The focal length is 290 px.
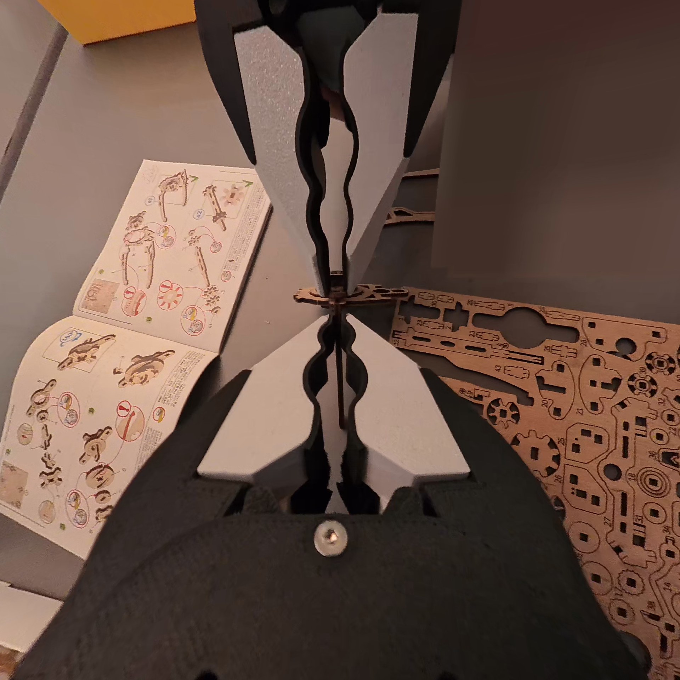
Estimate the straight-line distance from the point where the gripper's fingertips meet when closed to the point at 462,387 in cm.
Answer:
8.2

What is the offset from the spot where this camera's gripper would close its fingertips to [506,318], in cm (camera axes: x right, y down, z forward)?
(10.0, 0.1, 1.7)

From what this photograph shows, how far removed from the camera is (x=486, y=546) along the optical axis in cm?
4.9

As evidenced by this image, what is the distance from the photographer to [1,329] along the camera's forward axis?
9.67 inches

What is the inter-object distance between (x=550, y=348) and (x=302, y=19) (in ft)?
0.629

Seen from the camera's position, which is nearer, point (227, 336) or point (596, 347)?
point (596, 347)

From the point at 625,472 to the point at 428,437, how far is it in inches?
5.55

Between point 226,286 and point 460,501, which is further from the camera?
point 226,286

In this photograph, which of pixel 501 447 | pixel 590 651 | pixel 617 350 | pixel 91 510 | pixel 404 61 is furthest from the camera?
pixel 91 510

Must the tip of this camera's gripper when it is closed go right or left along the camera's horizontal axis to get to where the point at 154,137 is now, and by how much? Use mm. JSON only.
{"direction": "left", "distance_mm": 174}

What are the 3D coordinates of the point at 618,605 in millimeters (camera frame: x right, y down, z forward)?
(125, 119, 128)

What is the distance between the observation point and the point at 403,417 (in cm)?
7.8

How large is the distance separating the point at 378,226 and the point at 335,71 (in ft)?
0.238

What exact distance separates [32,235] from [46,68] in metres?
0.237

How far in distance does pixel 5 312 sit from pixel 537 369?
16.30 inches

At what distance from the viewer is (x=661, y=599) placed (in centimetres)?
12.6

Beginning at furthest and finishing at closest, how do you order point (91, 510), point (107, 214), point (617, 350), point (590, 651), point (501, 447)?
point (107, 214)
point (91, 510)
point (617, 350)
point (501, 447)
point (590, 651)

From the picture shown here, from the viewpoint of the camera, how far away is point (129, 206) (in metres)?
0.252

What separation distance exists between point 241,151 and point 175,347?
174mm

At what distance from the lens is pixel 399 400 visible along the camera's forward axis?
8.3 centimetres

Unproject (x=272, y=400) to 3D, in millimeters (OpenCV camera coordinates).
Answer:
(-20, 18, 84)

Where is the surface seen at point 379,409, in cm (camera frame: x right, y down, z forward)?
(1.1, 2.0, 8.0)

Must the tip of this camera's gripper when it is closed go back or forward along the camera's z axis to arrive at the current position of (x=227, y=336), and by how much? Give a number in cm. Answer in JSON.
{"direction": "forward", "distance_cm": 5.1}

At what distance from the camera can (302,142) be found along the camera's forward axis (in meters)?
0.119

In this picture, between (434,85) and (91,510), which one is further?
(91,510)

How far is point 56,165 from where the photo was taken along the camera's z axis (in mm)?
287

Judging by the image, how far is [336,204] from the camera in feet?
0.698
